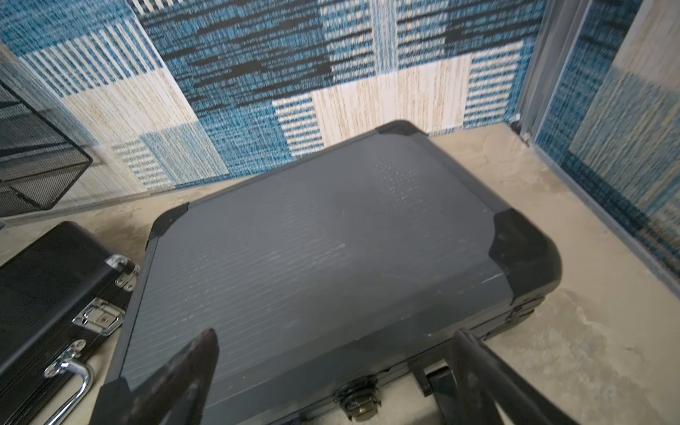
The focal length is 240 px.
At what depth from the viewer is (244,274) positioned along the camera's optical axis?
0.626 ft

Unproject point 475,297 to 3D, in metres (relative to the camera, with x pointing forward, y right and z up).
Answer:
(0.146, 0.085, -0.049)

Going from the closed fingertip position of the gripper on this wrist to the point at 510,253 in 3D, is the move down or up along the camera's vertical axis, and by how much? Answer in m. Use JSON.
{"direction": "up", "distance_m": 0.025}

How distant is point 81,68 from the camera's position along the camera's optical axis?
0.378 metres

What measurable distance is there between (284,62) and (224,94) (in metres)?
0.116

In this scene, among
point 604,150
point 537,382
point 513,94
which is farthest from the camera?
point 513,94

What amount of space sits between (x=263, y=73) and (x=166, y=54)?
0.474ft

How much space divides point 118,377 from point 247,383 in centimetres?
9.4

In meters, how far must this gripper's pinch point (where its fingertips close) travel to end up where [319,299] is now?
0.070

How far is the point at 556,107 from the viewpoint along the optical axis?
0.363m

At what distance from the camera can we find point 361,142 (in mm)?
271

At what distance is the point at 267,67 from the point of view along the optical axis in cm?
37.8

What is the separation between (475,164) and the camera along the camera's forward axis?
0.355 m

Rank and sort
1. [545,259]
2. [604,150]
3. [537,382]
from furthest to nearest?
[604,150] → [537,382] → [545,259]

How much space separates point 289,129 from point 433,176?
31.0 centimetres

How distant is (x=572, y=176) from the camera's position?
1.161 ft

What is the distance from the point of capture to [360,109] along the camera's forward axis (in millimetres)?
419

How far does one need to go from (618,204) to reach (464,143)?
193 mm

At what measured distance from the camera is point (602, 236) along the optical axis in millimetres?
249

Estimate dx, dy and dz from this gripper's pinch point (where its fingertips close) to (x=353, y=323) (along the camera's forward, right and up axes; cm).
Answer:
(5.3, 1.0, -1.4)

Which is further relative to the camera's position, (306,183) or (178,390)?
(306,183)

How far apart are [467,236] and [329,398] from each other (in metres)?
0.141

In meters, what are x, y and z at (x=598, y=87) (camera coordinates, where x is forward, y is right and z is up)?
(0.296, 0.326, 0.143)

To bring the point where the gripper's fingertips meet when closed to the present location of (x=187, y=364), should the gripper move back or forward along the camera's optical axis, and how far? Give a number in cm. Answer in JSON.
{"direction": "back", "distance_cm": 2.0}

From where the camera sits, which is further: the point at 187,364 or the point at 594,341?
the point at 594,341

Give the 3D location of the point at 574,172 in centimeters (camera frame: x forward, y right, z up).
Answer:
(35.0, 35.0, 5.2)

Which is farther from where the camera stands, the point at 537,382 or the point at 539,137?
the point at 539,137
